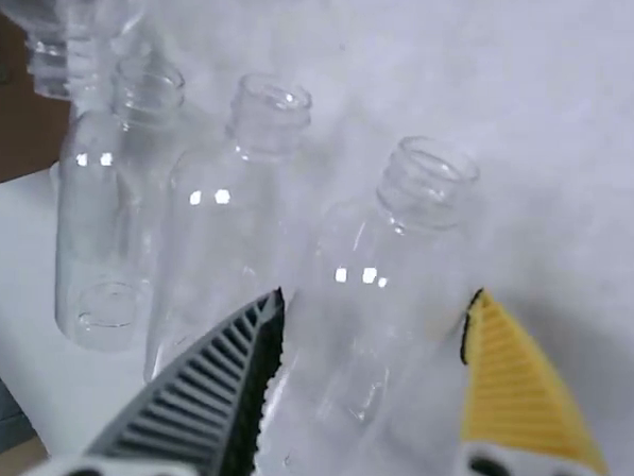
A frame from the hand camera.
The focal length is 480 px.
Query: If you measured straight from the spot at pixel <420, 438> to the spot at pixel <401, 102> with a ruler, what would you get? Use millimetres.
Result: I get 116 millimetres.
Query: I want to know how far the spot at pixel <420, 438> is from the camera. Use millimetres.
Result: 171 millimetres from the camera.
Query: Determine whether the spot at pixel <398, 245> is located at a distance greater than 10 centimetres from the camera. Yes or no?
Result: Yes.
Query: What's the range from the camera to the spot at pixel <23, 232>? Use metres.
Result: Roughly 0.258 metres from the viewpoint.
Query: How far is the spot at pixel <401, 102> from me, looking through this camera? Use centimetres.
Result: It's about 13.1 centimetres away.
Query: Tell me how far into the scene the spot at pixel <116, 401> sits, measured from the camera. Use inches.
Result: Depth: 11.0 inches.
